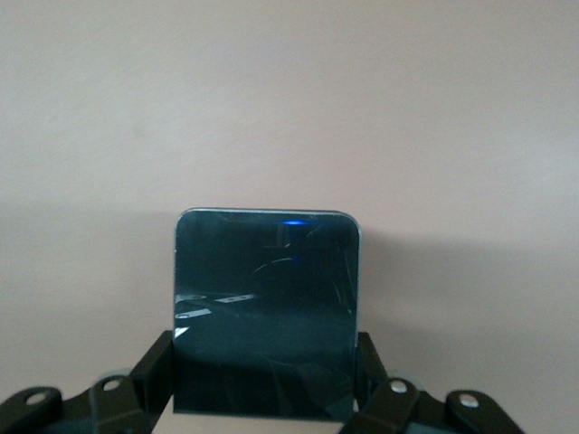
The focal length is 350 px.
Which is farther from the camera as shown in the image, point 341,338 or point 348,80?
point 348,80

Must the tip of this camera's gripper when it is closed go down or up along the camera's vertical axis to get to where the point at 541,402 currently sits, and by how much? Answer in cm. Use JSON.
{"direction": "down", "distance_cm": 5.1}

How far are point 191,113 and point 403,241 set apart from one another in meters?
0.141

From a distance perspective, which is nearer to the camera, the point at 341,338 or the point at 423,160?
the point at 341,338

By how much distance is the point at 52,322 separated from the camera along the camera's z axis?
0.660ft

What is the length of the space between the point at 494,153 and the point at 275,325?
6.26 inches

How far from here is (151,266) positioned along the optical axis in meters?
0.200

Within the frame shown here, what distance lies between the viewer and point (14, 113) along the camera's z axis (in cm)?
19.6

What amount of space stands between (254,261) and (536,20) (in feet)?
0.680

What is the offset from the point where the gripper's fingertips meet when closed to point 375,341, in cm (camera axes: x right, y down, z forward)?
(6.0, 1.3, 4.1)

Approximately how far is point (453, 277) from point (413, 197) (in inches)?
2.06

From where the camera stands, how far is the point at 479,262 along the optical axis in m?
0.203

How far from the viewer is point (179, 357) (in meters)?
0.136

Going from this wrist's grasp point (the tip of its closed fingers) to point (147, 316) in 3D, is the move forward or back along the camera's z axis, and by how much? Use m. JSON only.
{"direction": "forward", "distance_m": 0.037}

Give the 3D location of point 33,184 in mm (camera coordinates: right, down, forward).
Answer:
(-147, -19, 198)

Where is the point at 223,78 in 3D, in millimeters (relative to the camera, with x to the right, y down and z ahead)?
(-39, -79, 196)

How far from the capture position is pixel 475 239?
0.663 ft

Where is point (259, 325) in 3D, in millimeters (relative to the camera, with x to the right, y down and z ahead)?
(-13, 41, 136)

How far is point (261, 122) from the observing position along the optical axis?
19.7 cm

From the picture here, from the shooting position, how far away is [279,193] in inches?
7.85

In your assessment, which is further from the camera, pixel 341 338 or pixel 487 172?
pixel 487 172

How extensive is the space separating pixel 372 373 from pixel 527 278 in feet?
0.463

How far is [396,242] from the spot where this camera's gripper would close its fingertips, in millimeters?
93

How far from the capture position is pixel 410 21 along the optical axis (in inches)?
7.66

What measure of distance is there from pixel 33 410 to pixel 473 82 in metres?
0.240
